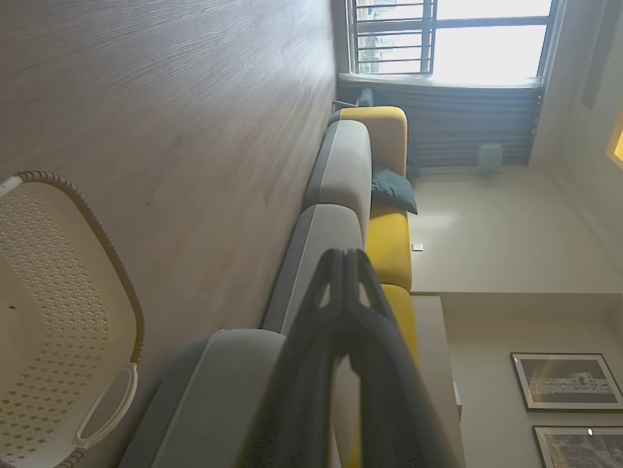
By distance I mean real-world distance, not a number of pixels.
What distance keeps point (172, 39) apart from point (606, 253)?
10.103 ft

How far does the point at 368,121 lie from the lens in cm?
274.1

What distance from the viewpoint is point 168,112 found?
850 mm

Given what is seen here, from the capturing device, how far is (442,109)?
328.7 centimetres

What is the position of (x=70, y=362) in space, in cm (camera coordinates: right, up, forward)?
(-31.8, -16.9, 52.7)

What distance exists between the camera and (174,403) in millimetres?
709

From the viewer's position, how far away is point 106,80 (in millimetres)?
670

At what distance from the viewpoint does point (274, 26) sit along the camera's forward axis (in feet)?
5.075

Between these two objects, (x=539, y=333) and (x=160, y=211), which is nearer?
(x=160, y=211)

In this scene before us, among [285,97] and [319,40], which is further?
[319,40]

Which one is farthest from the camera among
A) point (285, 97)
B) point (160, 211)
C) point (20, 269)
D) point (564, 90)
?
point (564, 90)

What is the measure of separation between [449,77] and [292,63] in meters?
2.166

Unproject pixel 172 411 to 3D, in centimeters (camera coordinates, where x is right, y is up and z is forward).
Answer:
(-24.5, -31.4, 69.8)

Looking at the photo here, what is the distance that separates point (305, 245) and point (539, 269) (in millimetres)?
1829

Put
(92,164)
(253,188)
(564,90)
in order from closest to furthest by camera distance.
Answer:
1. (92,164)
2. (253,188)
3. (564,90)

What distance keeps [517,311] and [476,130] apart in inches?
71.51

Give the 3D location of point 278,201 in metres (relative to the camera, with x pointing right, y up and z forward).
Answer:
(-0.143, 0.143, 1.638)

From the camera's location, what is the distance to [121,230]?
2.366 feet

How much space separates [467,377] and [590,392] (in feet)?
2.335

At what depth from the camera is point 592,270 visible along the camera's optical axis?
240.0 cm

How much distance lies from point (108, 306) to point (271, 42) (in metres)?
1.331

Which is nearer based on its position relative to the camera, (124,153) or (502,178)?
(124,153)

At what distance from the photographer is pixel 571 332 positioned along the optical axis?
2.296m
